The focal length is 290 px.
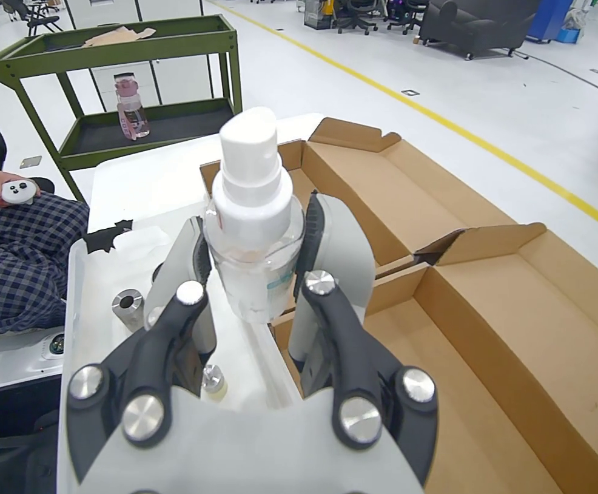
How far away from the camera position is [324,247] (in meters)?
0.10

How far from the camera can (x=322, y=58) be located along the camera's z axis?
279.8cm

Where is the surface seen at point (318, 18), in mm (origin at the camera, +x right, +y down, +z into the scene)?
(283, -3152, 3676)

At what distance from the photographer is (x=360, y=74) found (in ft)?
8.27

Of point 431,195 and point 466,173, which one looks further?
point 466,173

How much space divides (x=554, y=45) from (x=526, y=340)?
4.47 meters

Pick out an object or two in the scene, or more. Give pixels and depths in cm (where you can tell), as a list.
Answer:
- green cart (130, 93): 92.1 cm
- clear spray bottle (253, 224)

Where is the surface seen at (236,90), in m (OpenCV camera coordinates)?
(-0.200, -0.493, 0.851)

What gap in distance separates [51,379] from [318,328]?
0.71 m

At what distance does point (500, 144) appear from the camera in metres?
1.79

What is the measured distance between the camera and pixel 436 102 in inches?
84.01

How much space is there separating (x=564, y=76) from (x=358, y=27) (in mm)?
2463

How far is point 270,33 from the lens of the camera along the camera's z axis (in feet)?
11.58

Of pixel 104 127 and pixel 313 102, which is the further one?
pixel 313 102

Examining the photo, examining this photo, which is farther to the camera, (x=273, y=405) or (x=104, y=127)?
(x=104, y=127)

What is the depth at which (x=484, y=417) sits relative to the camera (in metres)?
0.33

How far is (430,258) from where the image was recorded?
0.38m

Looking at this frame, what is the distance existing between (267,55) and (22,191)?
3045 millimetres
